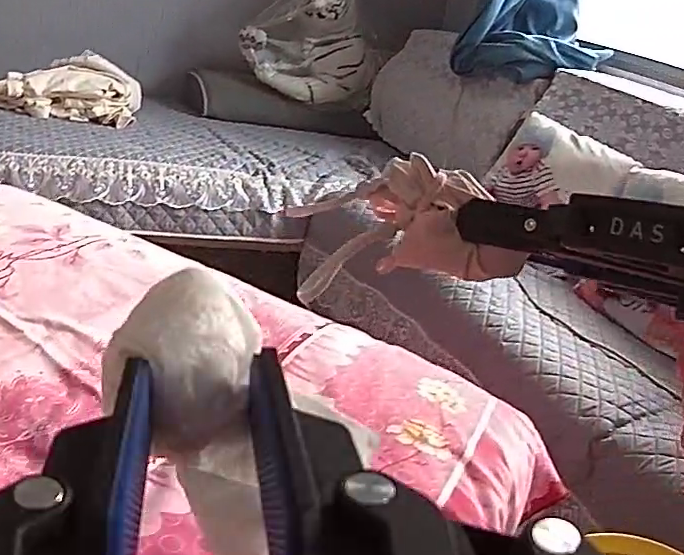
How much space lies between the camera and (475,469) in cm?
47.6

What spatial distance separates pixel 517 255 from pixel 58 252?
1.724 feet

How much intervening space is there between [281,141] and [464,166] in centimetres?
61.4

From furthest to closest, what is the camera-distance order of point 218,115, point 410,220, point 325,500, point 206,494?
point 218,115, point 410,220, point 206,494, point 325,500

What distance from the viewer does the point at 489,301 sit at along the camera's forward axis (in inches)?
44.83

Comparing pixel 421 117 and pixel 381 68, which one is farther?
pixel 381 68

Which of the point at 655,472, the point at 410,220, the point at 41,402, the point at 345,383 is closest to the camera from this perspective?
the point at 410,220

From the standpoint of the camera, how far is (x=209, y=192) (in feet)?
4.862

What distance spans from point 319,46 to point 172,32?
0.575 metres

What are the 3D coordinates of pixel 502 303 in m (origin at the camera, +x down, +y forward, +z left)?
(0.052, 1.147, -0.308)

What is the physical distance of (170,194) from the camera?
143.7 centimetres

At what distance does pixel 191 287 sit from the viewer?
133 millimetres

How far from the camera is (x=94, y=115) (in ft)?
5.542

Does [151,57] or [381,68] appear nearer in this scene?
[151,57]

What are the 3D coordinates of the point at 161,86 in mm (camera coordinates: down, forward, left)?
(-747, 2246, 690)

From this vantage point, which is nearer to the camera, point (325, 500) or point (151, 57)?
point (325, 500)

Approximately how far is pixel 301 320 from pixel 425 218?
36.3 cm

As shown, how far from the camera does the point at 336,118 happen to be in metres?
2.319

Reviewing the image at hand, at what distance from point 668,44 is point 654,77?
0.442ft

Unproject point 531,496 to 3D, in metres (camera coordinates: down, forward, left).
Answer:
(0.232, 0.612, -0.211)

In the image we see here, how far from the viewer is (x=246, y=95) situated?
214.6 cm

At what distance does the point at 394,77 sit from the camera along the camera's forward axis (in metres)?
2.359

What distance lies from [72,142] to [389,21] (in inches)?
65.33
